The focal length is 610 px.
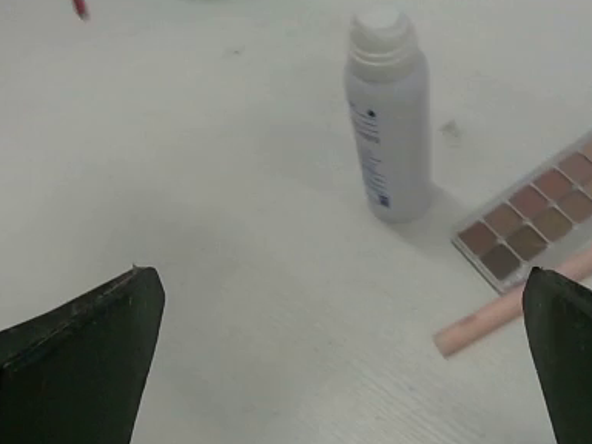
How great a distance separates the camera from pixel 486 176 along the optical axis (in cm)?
39.4

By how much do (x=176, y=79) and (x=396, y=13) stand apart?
269 millimetres

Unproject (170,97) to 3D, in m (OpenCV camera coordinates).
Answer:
(-0.099, -0.099, 0.487)

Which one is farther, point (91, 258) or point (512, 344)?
point (91, 258)

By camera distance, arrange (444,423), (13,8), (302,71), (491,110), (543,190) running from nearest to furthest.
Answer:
1. (444,423)
2. (543,190)
3. (491,110)
4. (302,71)
5. (13,8)

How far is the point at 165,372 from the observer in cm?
37.2

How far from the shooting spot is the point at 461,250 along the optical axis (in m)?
0.368

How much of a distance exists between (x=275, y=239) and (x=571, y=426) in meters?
0.296

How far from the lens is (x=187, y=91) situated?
48.7cm

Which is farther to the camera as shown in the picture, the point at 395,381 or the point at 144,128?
the point at 144,128

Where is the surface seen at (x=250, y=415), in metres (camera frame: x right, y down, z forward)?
(-0.025, 0.109, 0.348)

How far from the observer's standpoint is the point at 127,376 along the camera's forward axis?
13.1 cm

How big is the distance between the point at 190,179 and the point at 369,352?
0.182 meters

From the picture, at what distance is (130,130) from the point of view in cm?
47.8

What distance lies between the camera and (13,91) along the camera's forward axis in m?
0.528

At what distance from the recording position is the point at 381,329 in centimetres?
35.7

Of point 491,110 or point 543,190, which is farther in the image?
point 491,110

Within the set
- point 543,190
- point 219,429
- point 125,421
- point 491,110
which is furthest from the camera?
point 491,110

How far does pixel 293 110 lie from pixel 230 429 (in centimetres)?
23.0

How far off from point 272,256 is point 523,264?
0.156 metres

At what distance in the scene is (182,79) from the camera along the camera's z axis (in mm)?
496

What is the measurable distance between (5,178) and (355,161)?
0.271 m

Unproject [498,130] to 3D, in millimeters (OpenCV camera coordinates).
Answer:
(140, -63, 409)
